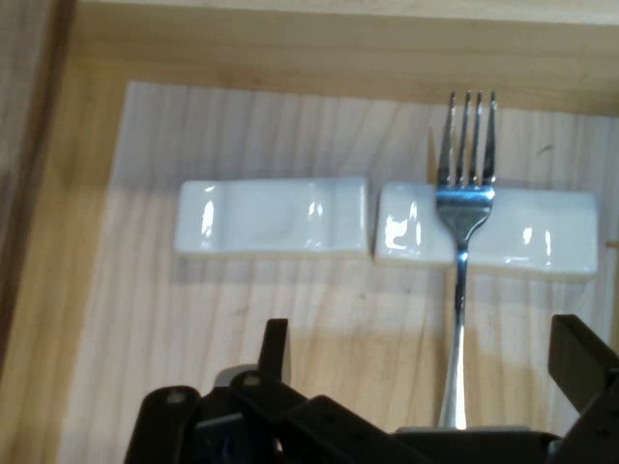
Would you say the surface at (x=424, y=321) is behind the surface at (x=114, y=146), depth-wise, from the camera's view? Yes or no? no
depth of the surface at (x=83, y=225)
No need to be exact. 349 mm
Which is farther from the spot the photo was taken from, the surface at (x=44, y=321) or the surface at (x=109, y=18)? the surface at (x=44, y=321)
Find the distance between the surface at (x=416, y=93) and the camera. No need to be exact. 312 mm
Can you measure the surface at (x=416, y=93) to the surface at (x=44, y=321)? No need to be exact. 247 mm
